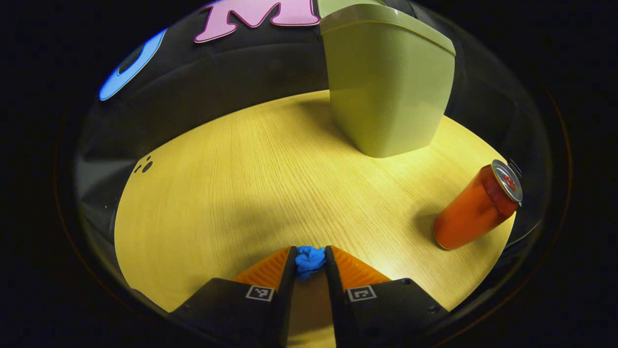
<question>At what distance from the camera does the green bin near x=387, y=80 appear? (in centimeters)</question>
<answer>Roughly 13.4 centimetres.</answer>
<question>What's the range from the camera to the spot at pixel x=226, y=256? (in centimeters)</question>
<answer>About 13.5 centimetres.</answer>
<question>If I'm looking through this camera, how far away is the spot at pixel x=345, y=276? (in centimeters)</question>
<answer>Approximately 8.1 centimetres.</answer>
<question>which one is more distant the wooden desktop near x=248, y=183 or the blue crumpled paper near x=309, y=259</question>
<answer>Farther: the wooden desktop</answer>
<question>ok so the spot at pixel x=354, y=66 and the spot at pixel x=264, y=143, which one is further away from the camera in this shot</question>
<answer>Looks like the spot at pixel x=264, y=143.</answer>
